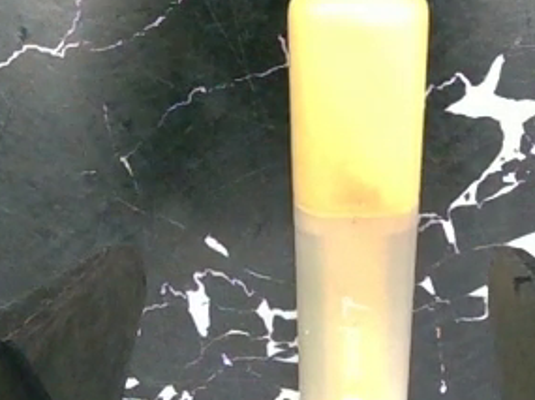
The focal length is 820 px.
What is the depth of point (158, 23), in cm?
15.1
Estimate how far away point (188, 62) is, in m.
0.154
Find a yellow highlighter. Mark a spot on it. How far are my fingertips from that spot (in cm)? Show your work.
Where the fingertips would meet: pixel (309, 262), depth ≈ 14.9 cm
Yellow highlighter: pixel (359, 17), depth ≈ 13.5 cm
Forward = object depth - fingertip depth = 13.5 - 14.9 = -1.4 cm
Right of the fingertips ≈ 0.9 cm
Down from the fingertips ≈ -4.2 cm
Distance = √(forward² + right² + down²) = √((-1.4)² + 0.9² + (-4.2)²) = 4.5 cm
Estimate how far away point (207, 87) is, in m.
0.156
